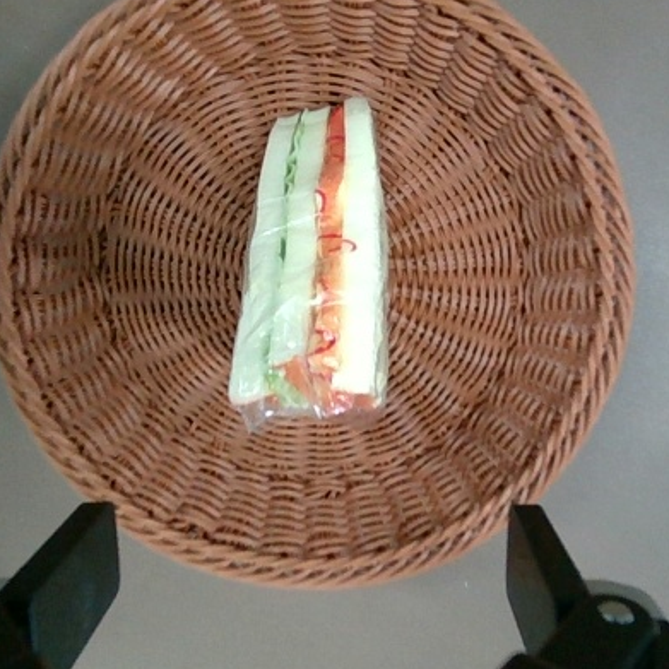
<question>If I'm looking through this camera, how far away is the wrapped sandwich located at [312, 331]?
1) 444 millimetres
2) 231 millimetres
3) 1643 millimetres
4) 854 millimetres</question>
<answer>2)</answer>
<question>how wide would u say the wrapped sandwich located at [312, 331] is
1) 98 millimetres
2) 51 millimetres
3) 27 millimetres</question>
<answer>2)</answer>
